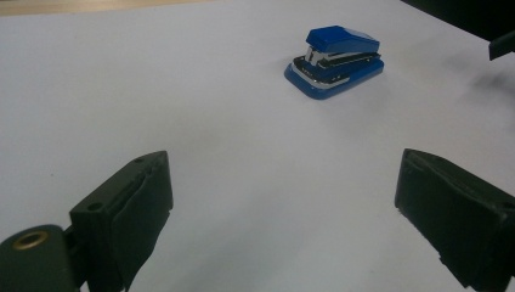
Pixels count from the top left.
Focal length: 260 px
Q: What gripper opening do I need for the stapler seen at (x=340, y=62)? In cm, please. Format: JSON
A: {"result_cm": 6.9}
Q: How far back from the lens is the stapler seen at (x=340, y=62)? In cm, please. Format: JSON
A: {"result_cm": 27.8}
